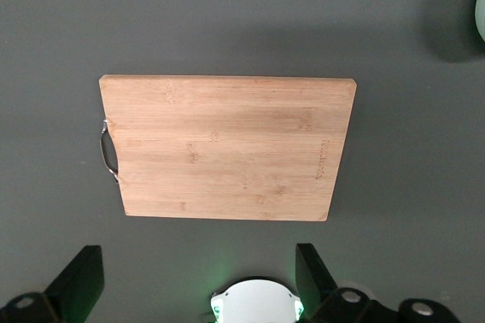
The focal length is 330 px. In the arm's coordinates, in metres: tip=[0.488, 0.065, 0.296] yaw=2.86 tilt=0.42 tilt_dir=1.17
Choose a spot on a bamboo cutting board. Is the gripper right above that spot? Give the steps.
Bamboo cutting board: pixel (210, 147)
Spot straight below the gripper: (224, 75)
Error right in the picture ≈ -0.021 m
Error up in the picture ≈ -0.103 m
Picture right, in the arm's axes = (cos(yaw), sin(yaw)) = (cos(2.86), sin(2.86)) = (-0.961, 0.278)
Picture up, in the arm's axes = (-sin(yaw), cos(yaw)) = (-0.278, -0.961)
Move = error right * picture right + error up * picture up = -0.021 * (-0.961, 0.278) + (-0.103) * (-0.278, -0.961) = (0.049, 0.093) m
New position = tip + move = (0.488, 0.065) + (0.049, 0.093) = (0.537, 0.158) m
Distance to move = sqrt(0.049^2 + 0.093^2) = 0.105 m
Lined up (within 0.02 m)? 0.105 >= 0.02, so no
